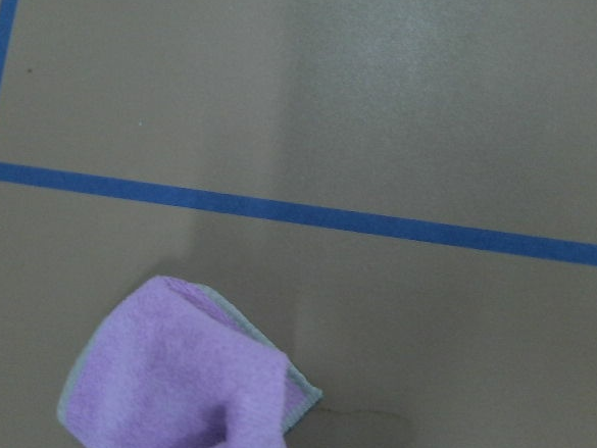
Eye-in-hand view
How far away from the viewer does point <521, 127> sit in centimetres? Answer in a sentence. Answer: The depth is 22.8 centimetres.
How far away from the viewer does point <402, 115> sit in centimetres? Answer in a sentence. Answer: It's about 23.5 centimetres away.
Compute the depth of point <168, 335> in camera coordinates. (in centimetres) Answer in a sentence. Answer: I'd estimate 18.7 centimetres.
Can you tell if point <546, 395> is more than 12 centimetres away from the camera? Write 1 for yes and 0 for no. Answer: 1
So how far is point <27, 224> from point <402, 115> in centimetres? Answer in a sentence. Answer: That's roughly 20.3 centimetres.
